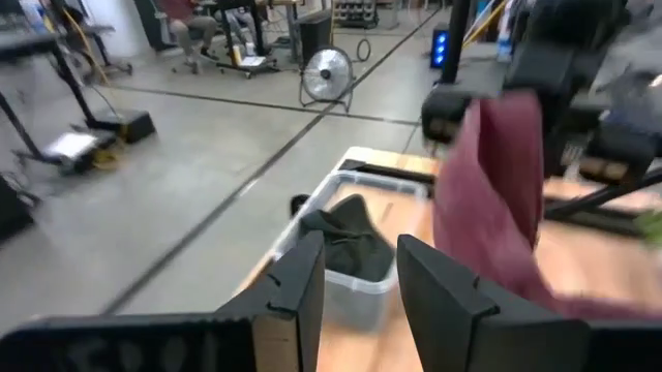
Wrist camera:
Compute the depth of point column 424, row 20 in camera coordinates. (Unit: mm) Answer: About 5084 millimeters.
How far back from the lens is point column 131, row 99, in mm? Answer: Roughly 3752 millimeters from the viewpoint.
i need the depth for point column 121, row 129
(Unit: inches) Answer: Roughly 109.6 inches.
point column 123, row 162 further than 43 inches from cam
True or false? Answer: True.
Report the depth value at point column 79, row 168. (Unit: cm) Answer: That's 252.8 centimeters.
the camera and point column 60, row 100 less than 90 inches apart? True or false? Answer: False.
